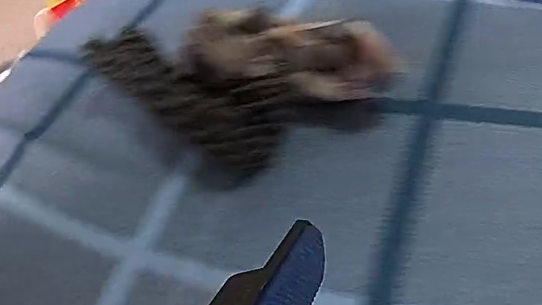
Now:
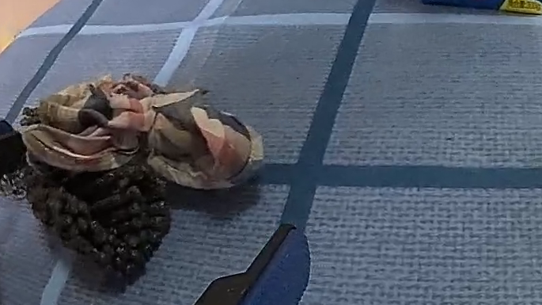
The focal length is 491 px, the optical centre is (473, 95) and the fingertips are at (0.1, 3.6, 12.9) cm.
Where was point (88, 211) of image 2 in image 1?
[233, 114]
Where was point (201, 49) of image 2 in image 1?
[318, 4]
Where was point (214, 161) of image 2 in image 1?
[363, 68]
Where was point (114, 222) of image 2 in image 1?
[253, 127]
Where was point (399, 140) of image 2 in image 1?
[501, 91]
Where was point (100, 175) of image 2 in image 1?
[248, 82]
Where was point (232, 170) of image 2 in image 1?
[378, 79]
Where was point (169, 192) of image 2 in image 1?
[301, 110]
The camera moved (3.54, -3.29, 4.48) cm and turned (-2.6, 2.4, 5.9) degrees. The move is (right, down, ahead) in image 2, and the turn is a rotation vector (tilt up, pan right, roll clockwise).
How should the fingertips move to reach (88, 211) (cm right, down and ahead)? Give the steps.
Same point in image 1: (233, 114)
Lens distortion: too large to triangulate
Depth: about 13.6 cm
Right of the camera: about -14.3 cm
Down from the camera: about 4.3 cm
Offset = (right, down, depth) - fingertips = (-14.3, 4.3, 13.6) - (0.1, 3.6, 12.9) = (-14.4, 0.7, 0.7) cm
Would the fingertips close on that exact spot? no
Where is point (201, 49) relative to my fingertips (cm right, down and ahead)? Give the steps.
Same point in image 1: (318, 4)
Lens distortion: too large to triangulate
Depth: about 24.6 cm
Right of the camera: about -15.4 cm
Down from the camera: about -2.6 cm
Offset = (right, down, depth) - fingertips = (-15.4, -2.6, 24.6) - (0.1, 3.6, 12.9) = (-15.5, -6.2, 11.7) cm
Would the fingertips close on that exact spot? no
